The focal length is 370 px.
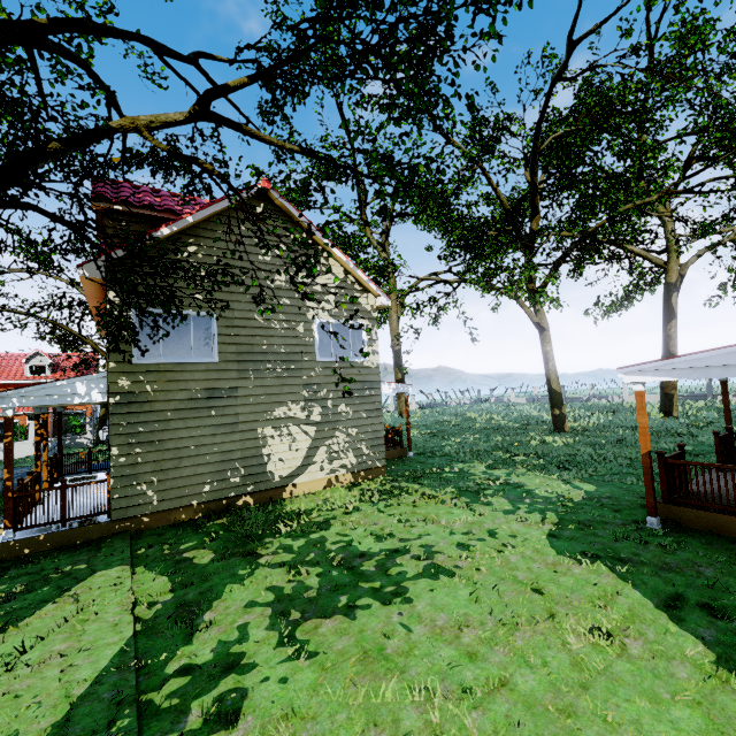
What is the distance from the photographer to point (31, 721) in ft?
11.8

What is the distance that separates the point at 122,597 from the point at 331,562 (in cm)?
333

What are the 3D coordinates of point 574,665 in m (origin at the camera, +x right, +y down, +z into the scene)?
(2.19, 3.16, 3.91)

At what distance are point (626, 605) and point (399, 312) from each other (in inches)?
1232

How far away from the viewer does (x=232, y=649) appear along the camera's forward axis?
450 cm

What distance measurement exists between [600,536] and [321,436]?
7.68 m

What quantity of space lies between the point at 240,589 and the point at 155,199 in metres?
10.4

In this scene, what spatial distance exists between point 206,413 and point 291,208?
6.75 meters

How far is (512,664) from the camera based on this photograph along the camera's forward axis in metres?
3.98

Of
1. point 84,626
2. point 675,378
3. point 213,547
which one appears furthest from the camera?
point 213,547

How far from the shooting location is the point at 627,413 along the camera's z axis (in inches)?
1021

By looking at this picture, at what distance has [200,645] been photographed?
4.60 meters

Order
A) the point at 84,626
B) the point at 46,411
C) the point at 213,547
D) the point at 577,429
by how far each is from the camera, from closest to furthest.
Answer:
1. the point at 84,626
2. the point at 213,547
3. the point at 46,411
4. the point at 577,429

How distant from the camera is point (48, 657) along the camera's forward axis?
4527mm

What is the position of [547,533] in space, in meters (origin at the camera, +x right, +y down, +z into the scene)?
(3.58, 3.28, 7.32)

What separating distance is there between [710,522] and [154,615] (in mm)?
9658

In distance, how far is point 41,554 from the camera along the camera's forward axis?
7617 millimetres

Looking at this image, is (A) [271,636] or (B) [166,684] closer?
(B) [166,684]

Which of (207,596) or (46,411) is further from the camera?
(46,411)

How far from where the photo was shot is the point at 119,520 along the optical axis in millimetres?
8750

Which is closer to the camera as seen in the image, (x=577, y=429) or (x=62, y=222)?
(x=62, y=222)

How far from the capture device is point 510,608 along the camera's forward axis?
16.3ft

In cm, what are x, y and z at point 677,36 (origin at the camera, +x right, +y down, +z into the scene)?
(1094, -1171, 1299)
